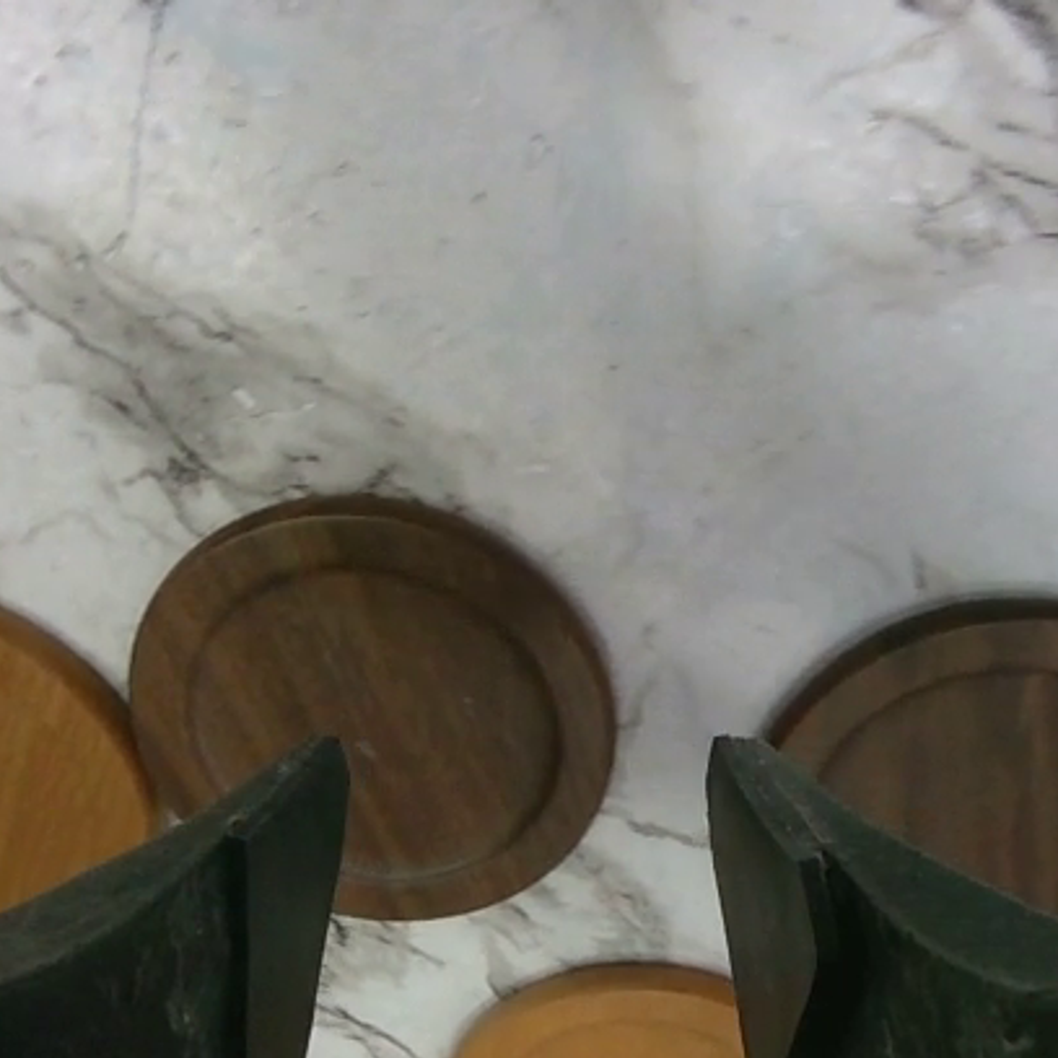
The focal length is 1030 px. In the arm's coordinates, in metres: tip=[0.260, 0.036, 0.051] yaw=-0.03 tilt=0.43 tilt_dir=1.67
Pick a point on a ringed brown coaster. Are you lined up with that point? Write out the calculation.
Ringed brown coaster: at (374, 623)
Going straight down, the gripper lands at: (540, 652)
Error right in the picture ≈ -0.028 m
Error up in the picture ≈ 0.004 m
Picture right, in the arm's axes = (cos(yaw), sin(yaw)) = (cos(-0.03), sin(-0.03)) = (1.000, -0.030)
Picture up, in the arm's axes = (-sin(yaw), cos(yaw)) = (0.030, 1.000)
Move = error right · picture right + error up · picture up = -0.028 · (1.000, -0.030) + 0.004 · (0.030, 1.000) = (-0.028, 0.005) m
New position = tip + move = (0.260, 0.036) + (-0.028, 0.005) = (0.232, 0.041) m
Length of the move = √((-0.028)² + 0.005²) = 0.028 m
Lined up (within 0.02 m)? 0.028 ≥ 0.02, so no
